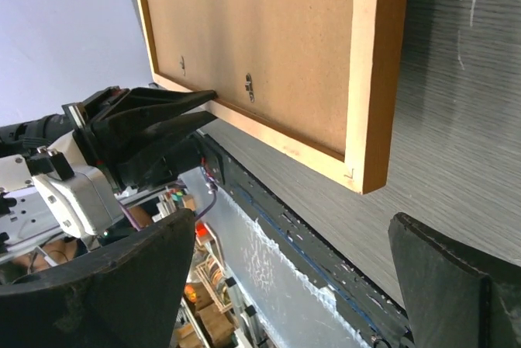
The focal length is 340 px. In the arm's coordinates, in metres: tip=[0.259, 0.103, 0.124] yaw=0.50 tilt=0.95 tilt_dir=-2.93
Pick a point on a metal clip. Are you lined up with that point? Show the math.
Metal clip: pixel (248, 78)
Where the gripper would land if lowered vertically: (378, 172)
Error right in the picture ≈ -0.149 m
Error up in the picture ≈ 0.004 m
Picture right, in the arm's axes = (cos(yaw), sin(yaw)) = (cos(0.50), sin(0.50)) = (0.878, 0.479)
Picture up, in the arm's axes = (-sin(yaw), cos(yaw)) = (-0.479, 0.878)
Move = error right * picture right + error up * picture up = -0.149 * (0.878, 0.479) + 0.004 * (-0.479, 0.878) = (-0.133, -0.068) m
New position = tip + move = (0.259, 0.103) + (-0.133, -0.068) = (0.126, 0.035) m
Length of the move = sqrt((-0.133)^2 + (-0.068)^2) = 0.149 m
Lined up (within 0.02 m)? 0.149 >= 0.02, so no
